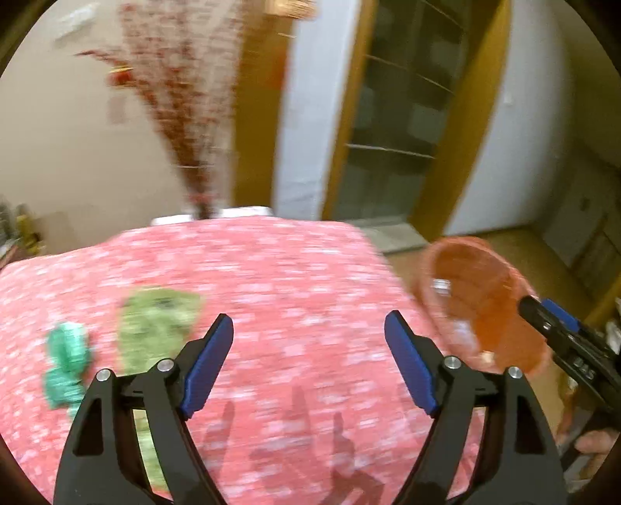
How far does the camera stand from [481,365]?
0.195 metres

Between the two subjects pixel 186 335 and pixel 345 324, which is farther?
pixel 345 324

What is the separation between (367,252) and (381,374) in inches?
7.04

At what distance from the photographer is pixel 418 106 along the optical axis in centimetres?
111.7

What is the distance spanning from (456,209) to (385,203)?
535 mm

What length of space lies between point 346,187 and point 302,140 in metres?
0.630

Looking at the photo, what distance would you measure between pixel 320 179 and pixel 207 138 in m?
0.558

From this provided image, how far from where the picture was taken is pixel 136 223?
744 millimetres

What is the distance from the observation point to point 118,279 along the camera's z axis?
0.215 metres

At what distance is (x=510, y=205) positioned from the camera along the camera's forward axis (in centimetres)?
184.1

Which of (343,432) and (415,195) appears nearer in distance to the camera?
(343,432)

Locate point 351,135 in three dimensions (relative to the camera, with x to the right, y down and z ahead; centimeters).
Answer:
(21.5, -61.1, 113.7)

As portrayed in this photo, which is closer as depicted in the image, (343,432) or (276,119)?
(343,432)

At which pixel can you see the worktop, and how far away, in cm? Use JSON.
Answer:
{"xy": [291, 272], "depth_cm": 27.4}

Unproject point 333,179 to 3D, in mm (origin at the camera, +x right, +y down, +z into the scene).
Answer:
(94, -292, 925)

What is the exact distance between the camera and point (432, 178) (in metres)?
1.443

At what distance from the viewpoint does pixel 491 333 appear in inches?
14.09

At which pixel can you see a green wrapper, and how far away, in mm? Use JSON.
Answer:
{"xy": [155, 326], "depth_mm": 174}

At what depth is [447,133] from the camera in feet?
4.049
